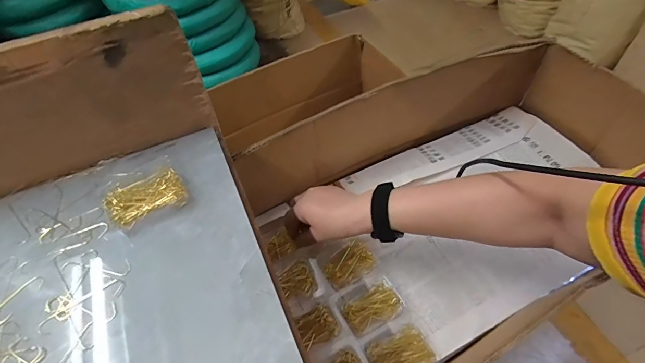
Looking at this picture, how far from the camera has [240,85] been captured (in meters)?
1.144

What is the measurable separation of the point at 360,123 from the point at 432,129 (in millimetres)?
181

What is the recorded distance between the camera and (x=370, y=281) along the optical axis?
1.702 ft

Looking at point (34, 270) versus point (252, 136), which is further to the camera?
point (252, 136)

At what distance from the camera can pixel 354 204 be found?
1.468 feet

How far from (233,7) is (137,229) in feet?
4.221

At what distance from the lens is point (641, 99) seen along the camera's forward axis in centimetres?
49.1

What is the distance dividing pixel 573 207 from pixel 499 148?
1.110 ft

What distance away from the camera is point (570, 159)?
1.998 feet

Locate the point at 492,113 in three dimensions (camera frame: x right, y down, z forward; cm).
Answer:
(33.4, -13.4, 71.8)

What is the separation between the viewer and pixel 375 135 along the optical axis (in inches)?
25.22

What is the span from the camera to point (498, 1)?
2.117 metres

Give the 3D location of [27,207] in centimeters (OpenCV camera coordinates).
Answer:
(-30.3, 2.6, 37.4)

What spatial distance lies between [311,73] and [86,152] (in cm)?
84.2

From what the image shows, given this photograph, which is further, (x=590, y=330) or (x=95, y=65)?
(x=590, y=330)

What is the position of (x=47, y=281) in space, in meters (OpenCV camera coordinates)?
(-0.247, 0.090, 0.327)

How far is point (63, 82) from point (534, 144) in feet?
2.221

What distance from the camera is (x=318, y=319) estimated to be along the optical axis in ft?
1.567

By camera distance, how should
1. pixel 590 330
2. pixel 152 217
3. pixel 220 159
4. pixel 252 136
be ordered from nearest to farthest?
pixel 152 217, pixel 220 159, pixel 590 330, pixel 252 136

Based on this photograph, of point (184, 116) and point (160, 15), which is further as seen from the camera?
point (184, 116)

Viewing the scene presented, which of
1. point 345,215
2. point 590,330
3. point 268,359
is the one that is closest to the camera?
point 268,359

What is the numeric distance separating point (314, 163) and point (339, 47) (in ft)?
2.003

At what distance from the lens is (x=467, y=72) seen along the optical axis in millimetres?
593
